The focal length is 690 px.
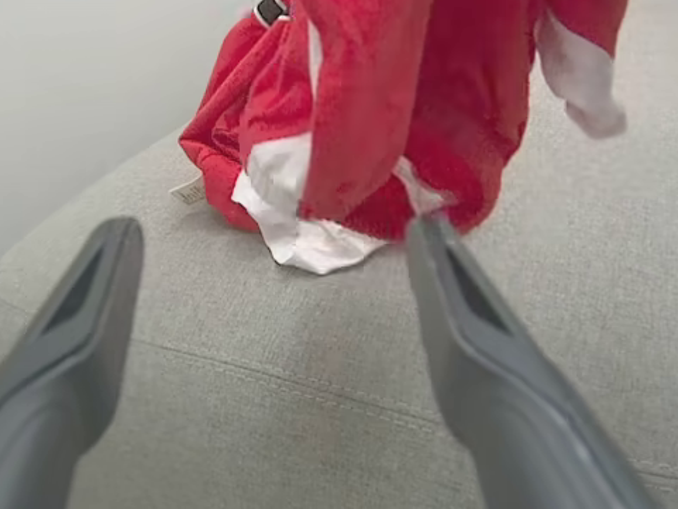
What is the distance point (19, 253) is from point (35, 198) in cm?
36.9

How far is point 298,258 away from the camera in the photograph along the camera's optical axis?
1.318 feet

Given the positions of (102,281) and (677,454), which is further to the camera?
(677,454)

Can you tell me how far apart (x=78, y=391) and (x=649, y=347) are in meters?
0.31

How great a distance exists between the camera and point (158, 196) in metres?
0.50

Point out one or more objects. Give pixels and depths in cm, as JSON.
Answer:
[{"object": "grey seat", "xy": [661, 336], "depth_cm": 34.3}]

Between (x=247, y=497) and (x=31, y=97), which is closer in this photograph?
(x=247, y=497)

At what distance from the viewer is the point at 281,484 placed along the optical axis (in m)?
0.36

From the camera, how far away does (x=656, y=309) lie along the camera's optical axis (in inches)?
14.02

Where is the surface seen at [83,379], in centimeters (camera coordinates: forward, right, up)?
(8.2, -3.0, -1.5)

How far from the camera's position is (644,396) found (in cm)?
32.1

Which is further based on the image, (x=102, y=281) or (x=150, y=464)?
(x=150, y=464)

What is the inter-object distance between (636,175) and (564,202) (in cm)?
6.5

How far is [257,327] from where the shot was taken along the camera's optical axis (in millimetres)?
381

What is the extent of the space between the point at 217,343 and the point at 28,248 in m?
0.19

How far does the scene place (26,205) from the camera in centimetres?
81.2

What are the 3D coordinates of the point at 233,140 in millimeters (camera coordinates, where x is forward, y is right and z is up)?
(432, -67, 73)

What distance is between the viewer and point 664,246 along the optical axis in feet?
1.31
